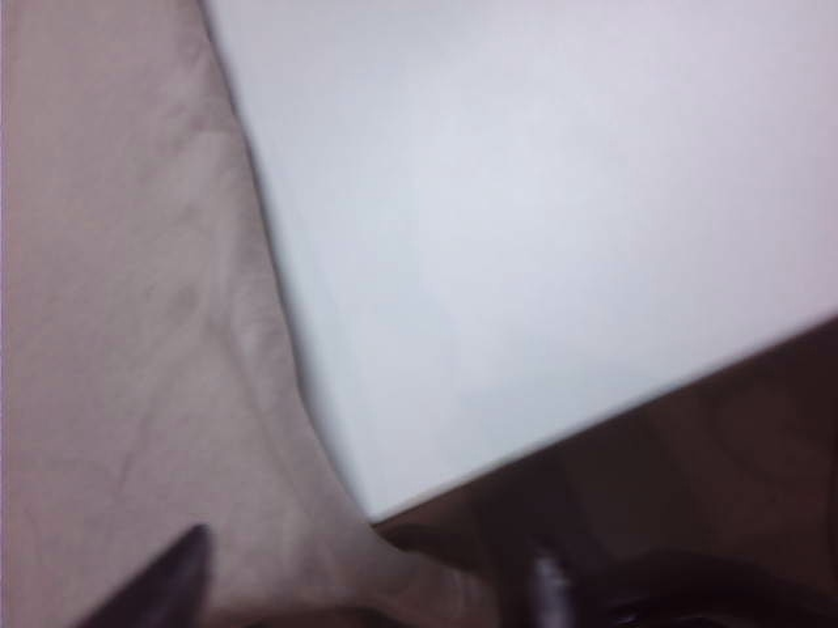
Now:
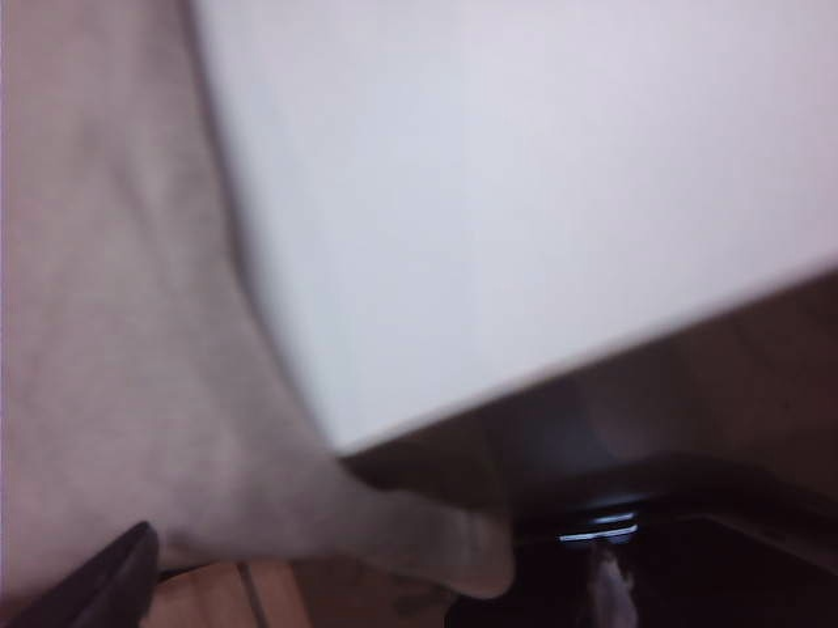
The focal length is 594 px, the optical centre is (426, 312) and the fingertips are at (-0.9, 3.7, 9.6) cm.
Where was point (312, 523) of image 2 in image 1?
[352, 574]
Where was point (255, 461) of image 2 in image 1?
[311, 528]
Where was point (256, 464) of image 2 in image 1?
[311, 530]
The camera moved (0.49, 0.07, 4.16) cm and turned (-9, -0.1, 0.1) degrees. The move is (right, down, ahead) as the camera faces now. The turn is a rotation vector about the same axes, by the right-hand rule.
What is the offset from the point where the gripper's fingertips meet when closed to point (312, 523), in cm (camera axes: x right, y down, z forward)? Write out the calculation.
In image 1: (352, 574)
Lens distortion: small
Without the rotation = (352, 574) rotated by (9, 0.1, -0.1) degrees = (357, 469)
Shift in y = 469 - 523 = -54 px
Pixels from centre = 469 - 312 = 157 px
Depth = (focal length * move down - pixels from centre * move ahead) / shift = (594 * 0.07 - 157 * 4.16) / (-54) = (41.58 - 653.12) / (-54) = -611.54 / (-54) = 11.3 cm
Right of the camera = (x - centre x) * depth / focal length = (312 - 426) * 11.3 / 594 = -2.2 cm
Down from the camera = (y - centre y) * depth / focal length = (523 - 312) * 11.3 / 594 = 4.0 cm
Offset = (right, down, depth) - fingertips = (-2.2, 4.0, 11.3) - (-0.9, 3.7, 9.6) = (-1.3, 0.3, 1.7) cm
Would the fingertips close on that exact spot? maybe
